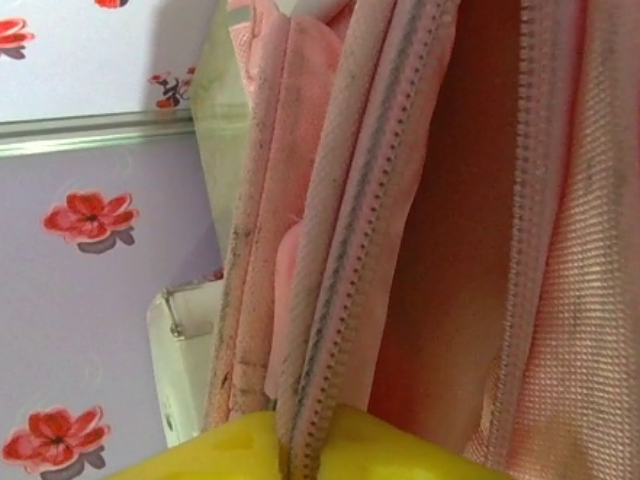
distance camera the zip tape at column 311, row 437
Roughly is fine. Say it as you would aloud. Eight centimetres.
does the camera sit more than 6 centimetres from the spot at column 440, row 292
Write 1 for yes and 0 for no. 1
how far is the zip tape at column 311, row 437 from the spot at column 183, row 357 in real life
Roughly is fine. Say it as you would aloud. Forty-five centimetres.
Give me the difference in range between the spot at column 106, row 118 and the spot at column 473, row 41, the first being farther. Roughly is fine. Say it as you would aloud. Sixty-five centimetres.
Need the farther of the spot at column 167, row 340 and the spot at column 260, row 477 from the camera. The spot at column 167, row 340.
